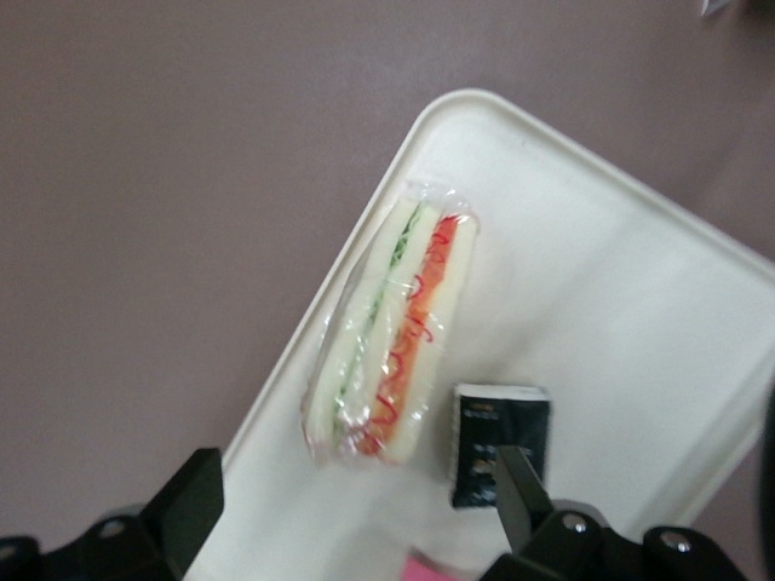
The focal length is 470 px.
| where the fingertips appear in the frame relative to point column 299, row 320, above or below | Below. |
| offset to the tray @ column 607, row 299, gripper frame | Right 5.3 inches, up 1.3 inches, forward 4.9 inches. |
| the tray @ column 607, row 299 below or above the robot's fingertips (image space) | Above. |
